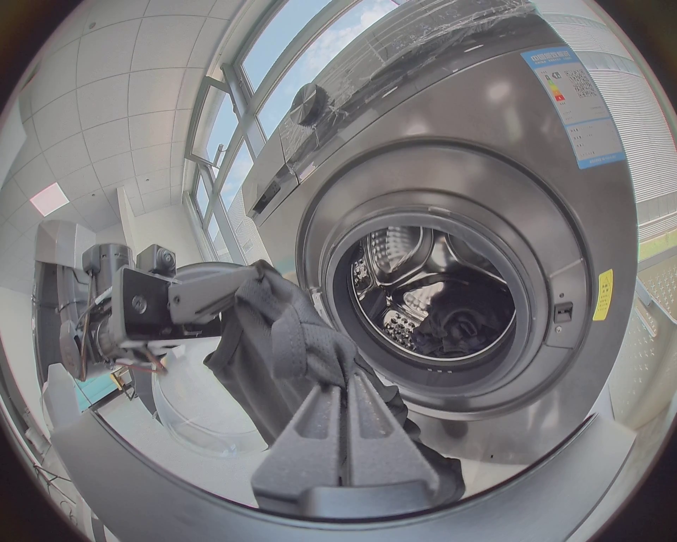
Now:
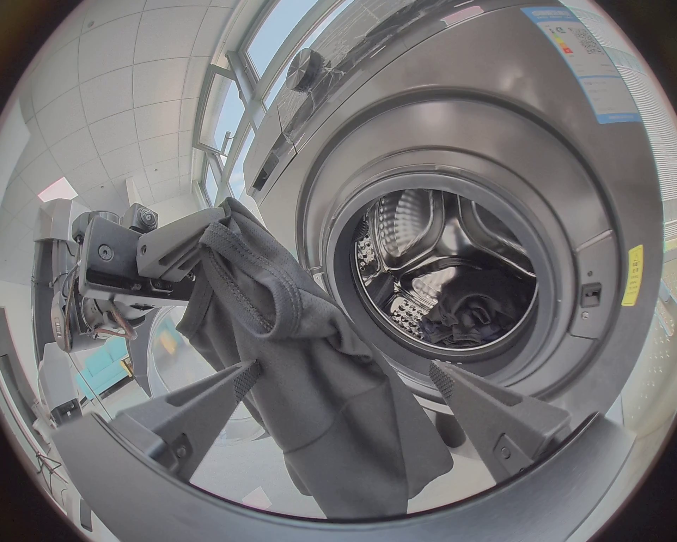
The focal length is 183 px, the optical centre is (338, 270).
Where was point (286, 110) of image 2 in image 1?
[289, 141]
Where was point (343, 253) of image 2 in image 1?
[340, 274]
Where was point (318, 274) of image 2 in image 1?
[317, 294]
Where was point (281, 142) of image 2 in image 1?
[284, 171]
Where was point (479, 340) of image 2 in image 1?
[467, 350]
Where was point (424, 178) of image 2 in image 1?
[417, 217]
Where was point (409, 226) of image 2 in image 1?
[399, 243]
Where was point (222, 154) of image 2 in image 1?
[214, 166]
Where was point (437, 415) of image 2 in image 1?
[432, 420]
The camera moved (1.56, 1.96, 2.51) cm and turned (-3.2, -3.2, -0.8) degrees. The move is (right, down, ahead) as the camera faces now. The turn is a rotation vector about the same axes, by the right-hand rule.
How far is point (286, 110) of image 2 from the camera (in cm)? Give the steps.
In image 1: (289, 141)
Lens distortion: too large to triangulate
Depth ≈ 20.1 cm
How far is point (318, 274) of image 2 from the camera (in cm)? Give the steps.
In image 1: (317, 294)
Lens distortion: small
With the camera's turn undone = (317, 294) rotated by (3.2, 3.2, 0.8) degrees = (327, 283)
Disparity in x = 327 - 318 = 9 px, too small to triangulate
Depth ≈ 34.6 cm
